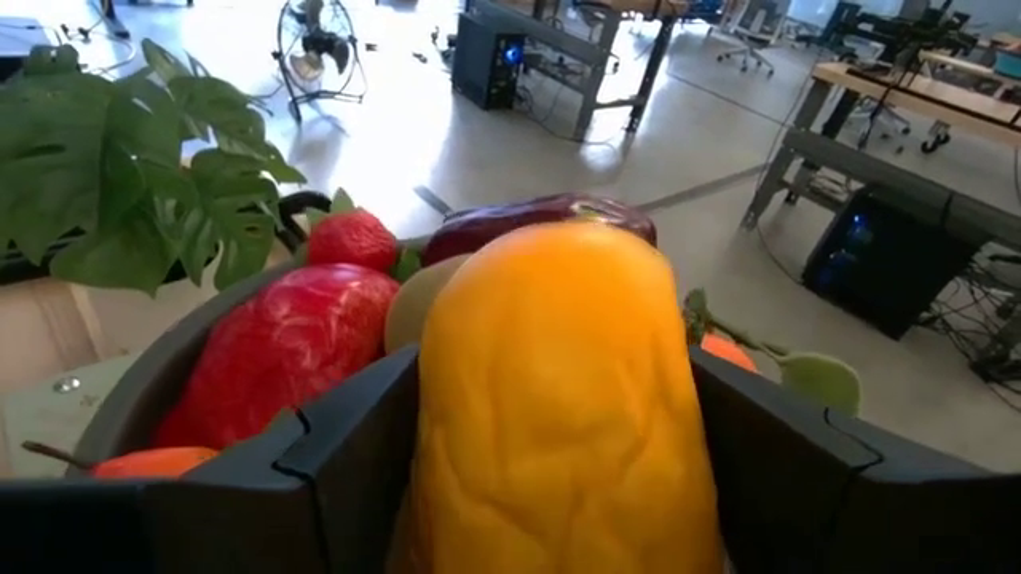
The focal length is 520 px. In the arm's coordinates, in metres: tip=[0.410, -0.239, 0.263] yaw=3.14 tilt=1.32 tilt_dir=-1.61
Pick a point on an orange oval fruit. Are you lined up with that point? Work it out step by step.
Orange oval fruit: at (551, 351)
Spot straight below the gripper: (557, 372)
Gap right in the picture: about -0.007 m
Gap up in the picture: about -0.021 m (measured parallel to the ground, though from here the point appears above the landing spot)
Picture right, in the arm's axes = (cos(yaw), sin(yaw)) = (cos(3.14), sin(3.14)) = (-1.000, 0.002)
Picture up, in the arm's axes = (-sin(yaw), cos(yaw)) = (-0.002, -1.000)
Move = gap right * picture right + gap up * picture up = -0.007 * (-1.000, 0.002) + (-0.021) * (-0.002, -1.000) = (0.007, 0.021) m
New position = tip + move = (0.410, -0.239) + (0.007, 0.021) = (0.417, -0.218) m
Distance to move = sqrt(0.007^2 + 0.021^2) = 0.022 m
Lined up (within 0.02 m)? 0.022 >= 0.02, so no
